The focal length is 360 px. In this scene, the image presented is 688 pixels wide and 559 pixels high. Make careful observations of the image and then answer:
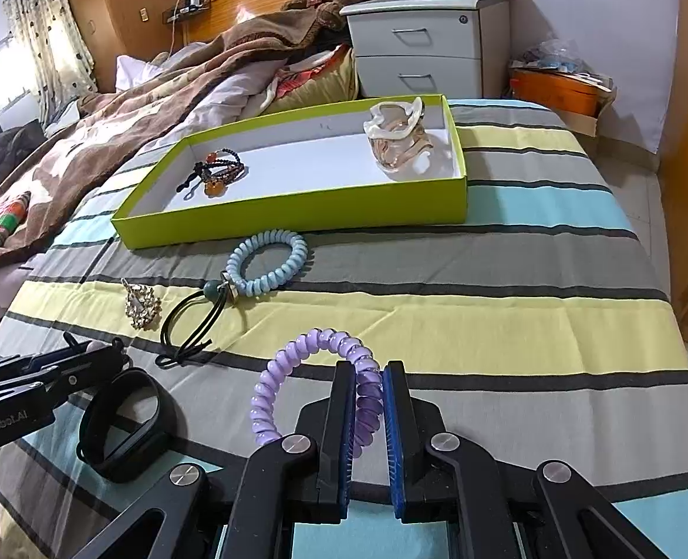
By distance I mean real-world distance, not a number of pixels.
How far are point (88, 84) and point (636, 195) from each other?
3.29 meters

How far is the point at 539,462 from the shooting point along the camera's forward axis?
0.376ft

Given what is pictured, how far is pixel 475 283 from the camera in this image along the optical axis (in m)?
0.18

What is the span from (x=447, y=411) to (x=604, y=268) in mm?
126

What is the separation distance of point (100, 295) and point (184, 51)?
6.386ft

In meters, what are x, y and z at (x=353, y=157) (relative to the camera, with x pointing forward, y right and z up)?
(0.297, 0.007, 0.105)

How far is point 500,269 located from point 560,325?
0.154 feet

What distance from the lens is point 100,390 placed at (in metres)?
0.17

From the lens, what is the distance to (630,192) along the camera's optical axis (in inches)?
35.84

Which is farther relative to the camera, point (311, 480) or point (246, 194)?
point (246, 194)

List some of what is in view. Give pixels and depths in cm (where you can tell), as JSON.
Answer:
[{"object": "purple coil hair tie", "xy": [304, 353]}, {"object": "black wristband", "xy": [125, 423], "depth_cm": 16.4}, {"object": "grey bedside cabinet", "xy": [421, 41], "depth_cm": 81.1}]

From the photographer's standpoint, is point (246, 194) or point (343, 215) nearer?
point (343, 215)

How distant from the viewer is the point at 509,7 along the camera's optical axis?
2.904ft

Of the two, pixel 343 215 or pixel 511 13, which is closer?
pixel 343 215

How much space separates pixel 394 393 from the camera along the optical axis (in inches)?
3.91

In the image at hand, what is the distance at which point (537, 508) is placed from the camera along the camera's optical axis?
0.06 meters

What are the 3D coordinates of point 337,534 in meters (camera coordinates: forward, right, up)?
(0.114, -0.004, -0.098)

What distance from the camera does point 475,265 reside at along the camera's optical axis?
0.19 m
